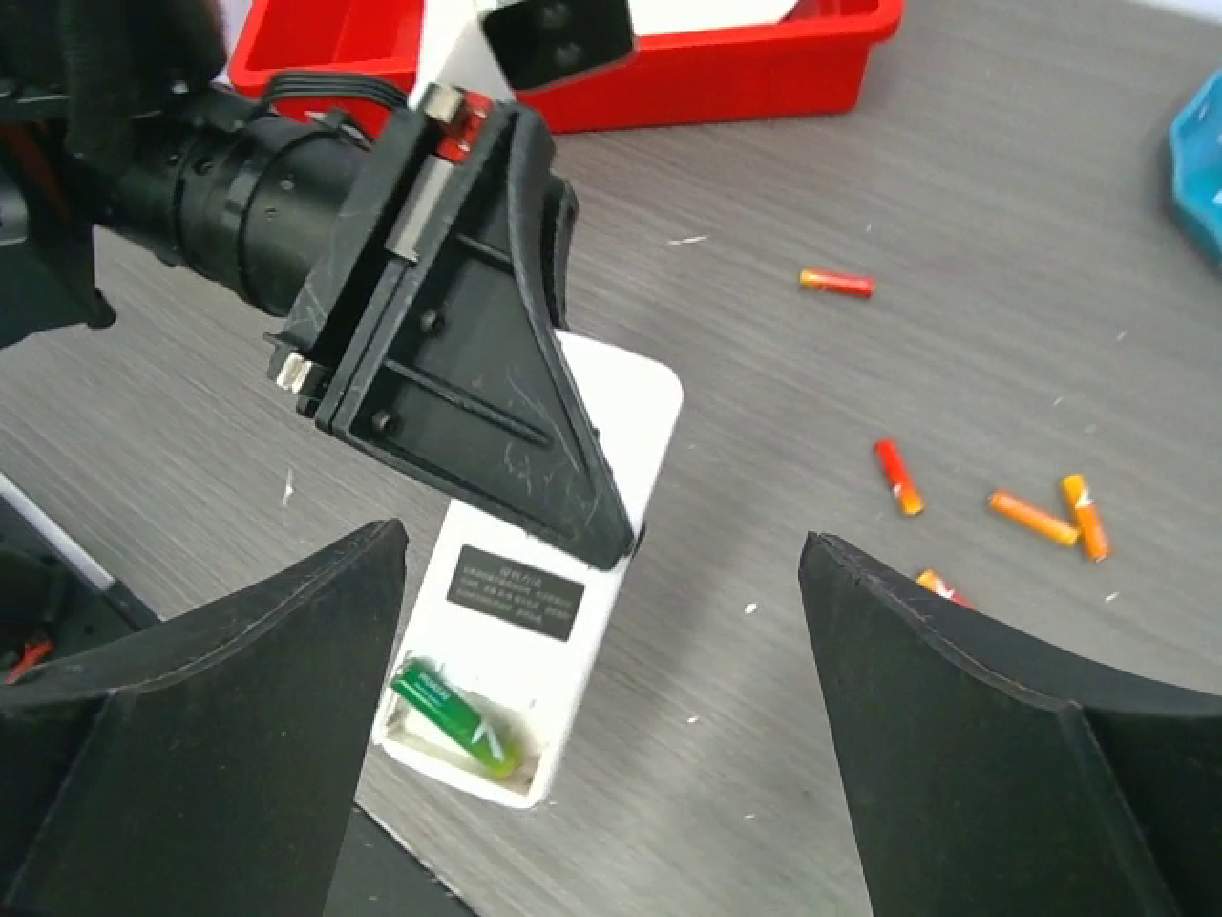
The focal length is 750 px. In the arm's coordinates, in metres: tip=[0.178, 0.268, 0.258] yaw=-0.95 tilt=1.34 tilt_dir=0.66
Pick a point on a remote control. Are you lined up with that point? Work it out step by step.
Remote control: at (608, 608)
Going straight down, the gripper lands at: (689, 712)
Gap right in the picture ≈ -0.009 m
Gap up in the picture ≈ 0.005 m
Picture right, in the arm's axes = (cos(yaw), sin(yaw)) = (cos(-0.95), sin(-0.95)) = (0.582, -0.813)
Picture up, in the arm's axes = (-sin(yaw), cos(yaw)) = (0.813, 0.582)
Move = gap right · picture right + gap up · picture up = -0.009 · (0.582, -0.813) + 0.005 · (0.813, 0.582) = (-0.001, 0.010) m
New position = tip + move = (0.178, 0.268) + (-0.001, 0.010) = (0.177, 0.278) m
Distance to move = √((-0.001)² + 0.010²) = 0.010 m
Lined up (within 0.02 m)? 0.010 < 0.02, so yes
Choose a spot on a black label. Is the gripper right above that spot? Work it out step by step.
Black label: at (518, 587)
Going straight down, the gripper lands at: (689, 712)
Gap right in the picture ≈ -0.033 m
Gap up in the picture ≈ 0.010 m
Picture right, in the arm's axes = (cos(yaw), sin(yaw)) = (cos(-0.95), sin(-0.95)) = (0.582, -0.813)
Picture up, in the arm's axes = (-sin(yaw), cos(yaw)) = (0.813, 0.582)
Move = gap right · picture right + gap up · picture up = -0.033 · (0.582, -0.813) + 0.010 · (0.813, 0.582) = (-0.011, 0.033) m
New position = tip + move = (0.178, 0.268) + (-0.011, 0.033) = (0.167, 0.301) m
Distance to move = √((-0.011)² + 0.033²) = 0.035 m
Lined up (within 0.02 m)? 0.035 ≥ 0.02, so no
